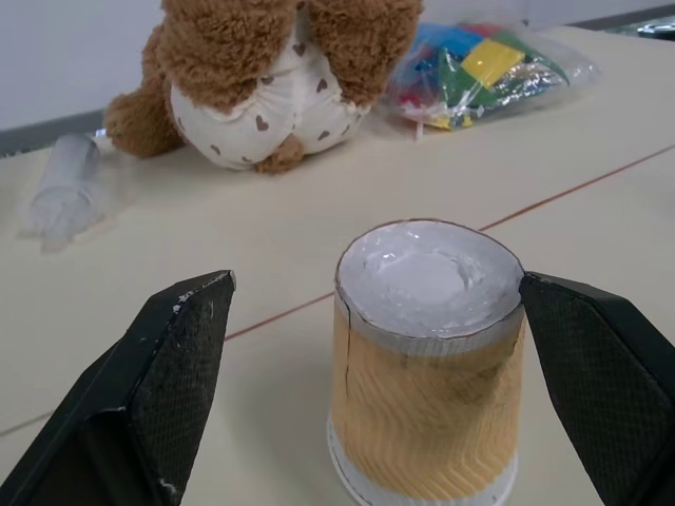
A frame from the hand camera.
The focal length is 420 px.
> Which is the closer of the two, pixel (x=649, y=342) or pixel (x=519, y=229)?
Pixel (x=649, y=342).
> Which is the closer of the two, pixel (x=217, y=53) or pixel (x=387, y=463)?
Pixel (x=387, y=463).
> How far is it from pixel (x=295, y=34) over to pixel (x=387, y=463)? Use cm. A rough figure will do. Spell it out.
Twenty-seven centimetres.
> Could you estimate how far pixel (x=201, y=98) is from the camera? Use cm. A rough figure will do. Spell it out.
Twenty-eight centimetres.
> What is the distance between pixel (x=519, y=229) and pixel (x=649, y=342), measured point to point? Use cm. A rough figure will do. Spell it out.
Twenty-two centimetres.
> Next, the distance between pixel (x=201, y=98) and pixel (x=207, y=52). Use cm. A rough figure will do. Spell it out.
Three centimetres.
> So how far away from us is pixel (x=295, y=34) in this picture? Use cm. A rough figure will do. Spell it out.
Twenty-nine centimetres.
